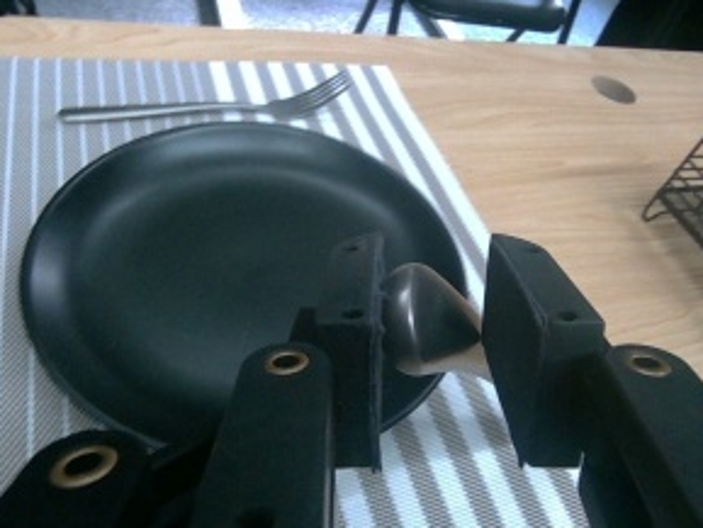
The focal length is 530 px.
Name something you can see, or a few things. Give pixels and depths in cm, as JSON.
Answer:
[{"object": "round black plate", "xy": [176, 251], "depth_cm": 28.4}]

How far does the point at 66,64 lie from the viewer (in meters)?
0.384

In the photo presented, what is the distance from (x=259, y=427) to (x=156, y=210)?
0.257 metres

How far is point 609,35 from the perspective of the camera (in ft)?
4.875

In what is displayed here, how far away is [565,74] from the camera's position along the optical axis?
528 millimetres

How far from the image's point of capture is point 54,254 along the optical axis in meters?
0.253

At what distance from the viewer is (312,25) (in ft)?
5.647

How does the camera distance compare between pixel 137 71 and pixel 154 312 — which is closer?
pixel 154 312

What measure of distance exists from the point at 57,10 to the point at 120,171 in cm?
154.3

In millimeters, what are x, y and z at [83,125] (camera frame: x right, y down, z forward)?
(-170, -88, 347)

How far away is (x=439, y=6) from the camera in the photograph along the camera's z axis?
40.71 inches

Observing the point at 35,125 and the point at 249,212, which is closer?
the point at 249,212

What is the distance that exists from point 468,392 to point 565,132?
0.289 metres

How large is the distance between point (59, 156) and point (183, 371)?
0.170m

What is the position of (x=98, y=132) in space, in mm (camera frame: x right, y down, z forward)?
(-160, -83, 345)

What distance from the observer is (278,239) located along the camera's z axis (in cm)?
30.4

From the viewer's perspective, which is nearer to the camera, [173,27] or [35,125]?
[35,125]

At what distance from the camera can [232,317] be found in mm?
268
